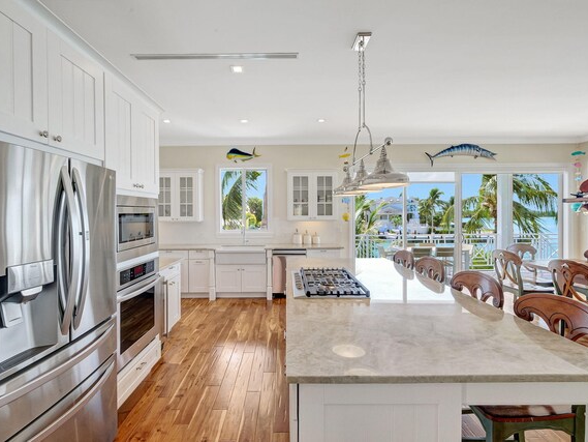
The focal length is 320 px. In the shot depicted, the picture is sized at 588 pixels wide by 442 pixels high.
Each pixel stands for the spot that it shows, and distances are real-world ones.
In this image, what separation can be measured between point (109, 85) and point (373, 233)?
16.1 feet

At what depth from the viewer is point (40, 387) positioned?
1.35m

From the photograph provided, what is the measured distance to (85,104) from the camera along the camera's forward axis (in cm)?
196

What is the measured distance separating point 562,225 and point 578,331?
18.3 ft

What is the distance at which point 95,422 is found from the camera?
170cm

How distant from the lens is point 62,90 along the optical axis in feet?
5.71

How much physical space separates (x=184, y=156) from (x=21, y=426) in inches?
190

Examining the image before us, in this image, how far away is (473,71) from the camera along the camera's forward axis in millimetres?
2937

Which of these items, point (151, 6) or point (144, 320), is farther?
point (144, 320)

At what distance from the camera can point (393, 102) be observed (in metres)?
3.71

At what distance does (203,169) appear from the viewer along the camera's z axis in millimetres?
5580

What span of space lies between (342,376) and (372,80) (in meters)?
2.81

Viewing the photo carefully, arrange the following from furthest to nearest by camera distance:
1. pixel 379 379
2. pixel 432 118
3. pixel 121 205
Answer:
pixel 432 118 > pixel 121 205 > pixel 379 379

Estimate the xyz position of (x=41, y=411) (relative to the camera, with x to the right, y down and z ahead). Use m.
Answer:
(-1.09, 0.82, 1.35)

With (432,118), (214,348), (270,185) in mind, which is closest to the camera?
(214,348)

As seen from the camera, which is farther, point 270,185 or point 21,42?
point 270,185

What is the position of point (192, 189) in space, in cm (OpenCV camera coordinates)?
(-173, -53, 539)

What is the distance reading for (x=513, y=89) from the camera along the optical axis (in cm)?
338

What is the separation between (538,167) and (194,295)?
248 inches

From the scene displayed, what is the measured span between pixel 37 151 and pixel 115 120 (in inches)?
42.8

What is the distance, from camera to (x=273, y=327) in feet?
12.6

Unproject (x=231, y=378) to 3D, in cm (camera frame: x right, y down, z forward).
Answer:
(-52, 132, 267)
